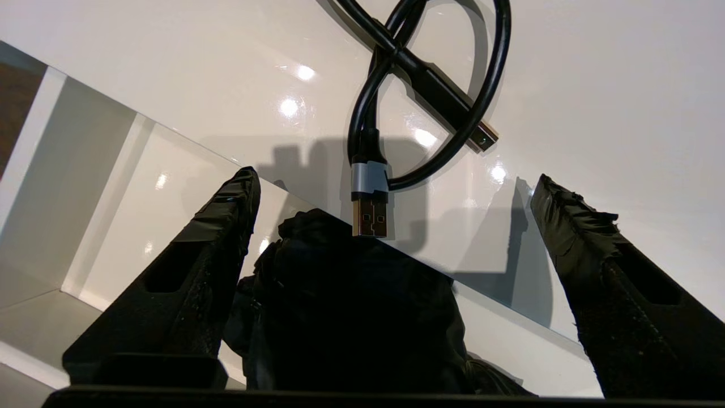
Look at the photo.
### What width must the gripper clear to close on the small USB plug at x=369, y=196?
0.012 metres.

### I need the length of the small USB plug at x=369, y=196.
0.025 metres.

